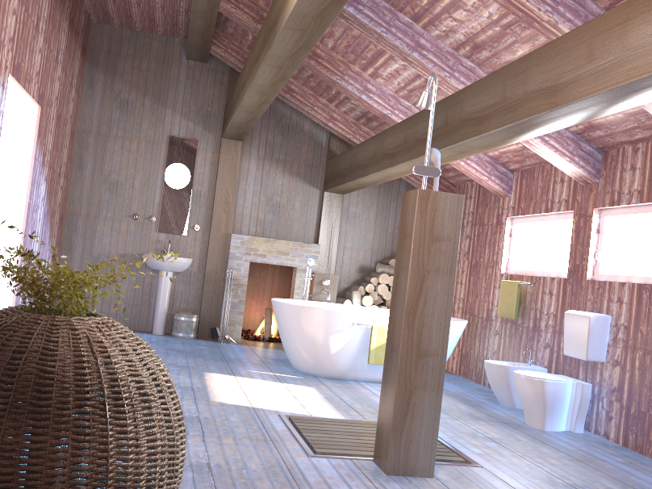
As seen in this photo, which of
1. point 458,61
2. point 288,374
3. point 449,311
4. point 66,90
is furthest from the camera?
point 66,90

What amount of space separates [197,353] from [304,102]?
3190 mm

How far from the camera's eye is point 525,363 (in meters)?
6.62

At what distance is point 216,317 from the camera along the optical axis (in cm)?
879

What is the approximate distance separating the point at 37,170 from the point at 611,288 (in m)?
5.04

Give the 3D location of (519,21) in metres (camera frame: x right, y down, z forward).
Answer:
(1.27, -1.47, 4.71)

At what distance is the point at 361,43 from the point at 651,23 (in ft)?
11.9

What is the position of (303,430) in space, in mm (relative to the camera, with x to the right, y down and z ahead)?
(-141, 1139, 4391)

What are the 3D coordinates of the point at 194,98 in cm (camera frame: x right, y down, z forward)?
(-164, -180, 883)

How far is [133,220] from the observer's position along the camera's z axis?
28.4ft

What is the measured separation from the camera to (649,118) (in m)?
4.94

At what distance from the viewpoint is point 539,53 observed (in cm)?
400

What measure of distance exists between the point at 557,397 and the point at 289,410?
1998mm

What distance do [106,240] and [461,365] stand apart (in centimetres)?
442

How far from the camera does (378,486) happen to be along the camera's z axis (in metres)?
3.45

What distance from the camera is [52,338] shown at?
85.5 inches

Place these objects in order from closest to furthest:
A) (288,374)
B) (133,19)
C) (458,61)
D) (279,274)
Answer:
(458,61) < (288,374) < (133,19) < (279,274)

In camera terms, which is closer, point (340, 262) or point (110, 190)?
point (110, 190)

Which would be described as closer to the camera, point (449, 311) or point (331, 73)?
point (449, 311)

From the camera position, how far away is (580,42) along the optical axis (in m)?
3.60

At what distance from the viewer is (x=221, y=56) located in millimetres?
8319

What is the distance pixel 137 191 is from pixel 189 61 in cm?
173

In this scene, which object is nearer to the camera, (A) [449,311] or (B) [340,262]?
(A) [449,311]
